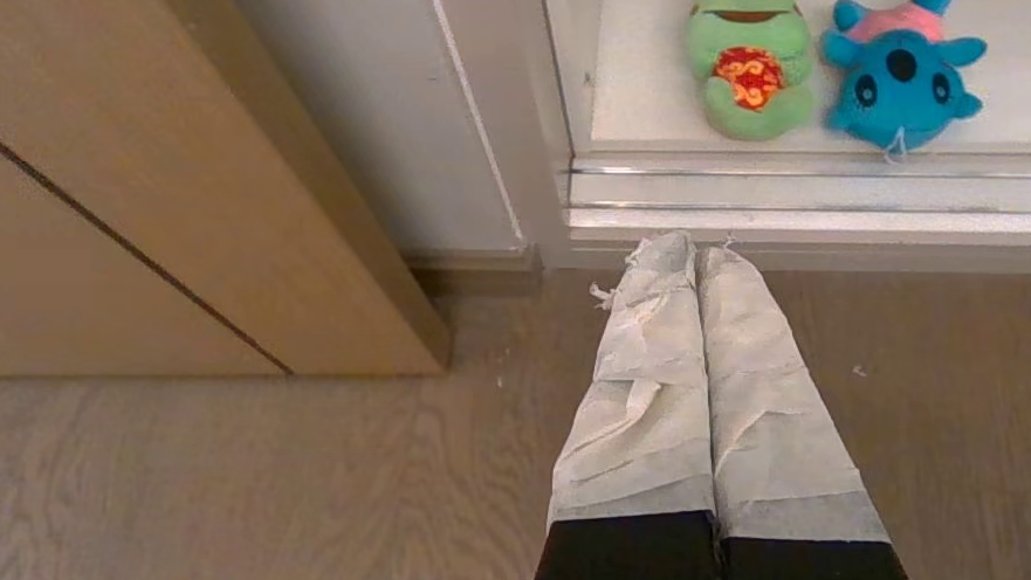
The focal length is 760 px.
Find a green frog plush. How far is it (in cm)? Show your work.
Location: (749, 55)
Opposite edges: (689, 57), (812, 57)
Span in the image = 812 - 689 = 123 px
Real span ≈ 12.7 cm
Distance from the camera = focal length * real span / span in the image = 760 * 12.7 / 123 = 78.5 cm
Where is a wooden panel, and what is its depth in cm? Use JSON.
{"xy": [101, 156], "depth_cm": 42.1}
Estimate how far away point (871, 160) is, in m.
0.786
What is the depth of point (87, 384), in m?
0.799
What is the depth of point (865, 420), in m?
0.742
